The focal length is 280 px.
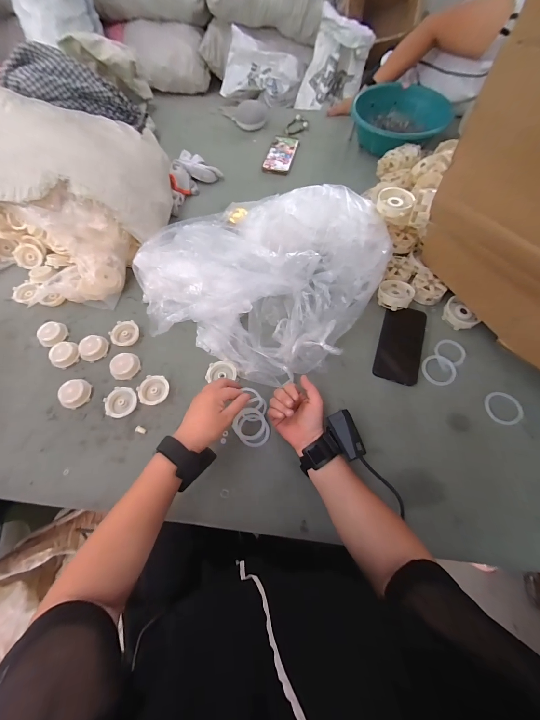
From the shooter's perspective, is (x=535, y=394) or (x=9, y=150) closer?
(x=535, y=394)

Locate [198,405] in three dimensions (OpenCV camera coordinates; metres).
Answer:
(-0.103, 0.065, 0.398)

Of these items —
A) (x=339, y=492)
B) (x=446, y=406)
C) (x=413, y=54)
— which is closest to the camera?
(x=339, y=492)

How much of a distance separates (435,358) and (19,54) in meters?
1.217

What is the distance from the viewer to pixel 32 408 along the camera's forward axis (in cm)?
51.2

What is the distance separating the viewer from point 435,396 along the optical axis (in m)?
0.499

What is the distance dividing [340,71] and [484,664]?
222.1 cm

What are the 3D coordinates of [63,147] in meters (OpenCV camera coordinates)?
(-0.423, -0.435, 0.568)

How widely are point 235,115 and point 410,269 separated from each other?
75.2cm

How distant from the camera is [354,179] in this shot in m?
0.755

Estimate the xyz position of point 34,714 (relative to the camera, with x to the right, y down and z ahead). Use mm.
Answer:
(-153, 230, 180)

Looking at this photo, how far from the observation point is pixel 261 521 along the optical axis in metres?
0.432

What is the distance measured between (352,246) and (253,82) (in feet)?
7.652

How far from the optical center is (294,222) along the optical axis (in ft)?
1.860

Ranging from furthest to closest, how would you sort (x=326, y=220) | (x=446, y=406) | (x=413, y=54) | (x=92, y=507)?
(x=413, y=54) → (x=326, y=220) → (x=446, y=406) → (x=92, y=507)

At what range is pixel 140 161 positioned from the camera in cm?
60.9

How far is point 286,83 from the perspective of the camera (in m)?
1.876

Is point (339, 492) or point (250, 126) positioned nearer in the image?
point (339, 492)

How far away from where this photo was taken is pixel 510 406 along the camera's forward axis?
48.5 centimetres

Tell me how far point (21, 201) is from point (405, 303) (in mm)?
816

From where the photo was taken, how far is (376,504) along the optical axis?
38.9 cm

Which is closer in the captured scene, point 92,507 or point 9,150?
point 92,507

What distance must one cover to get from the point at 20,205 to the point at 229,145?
0.573 m
